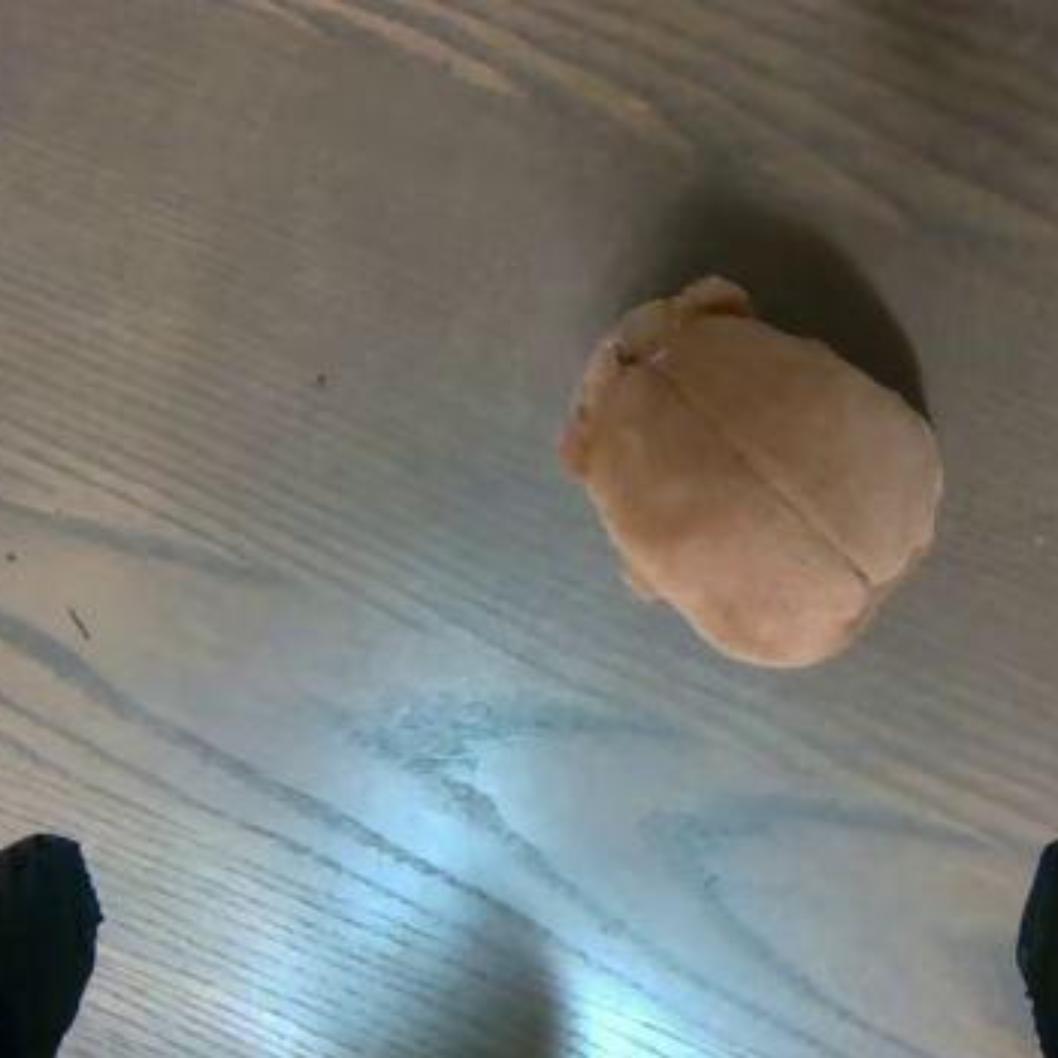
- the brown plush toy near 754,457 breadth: 10.4 centimeters
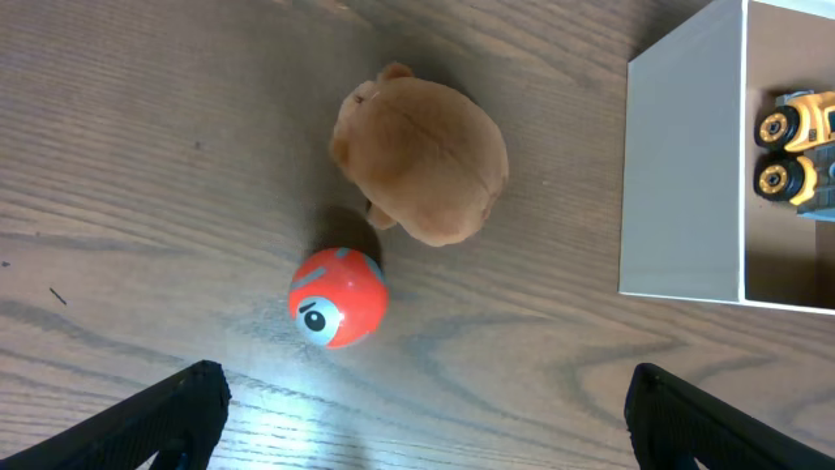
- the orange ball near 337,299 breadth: 5.5 centimeters
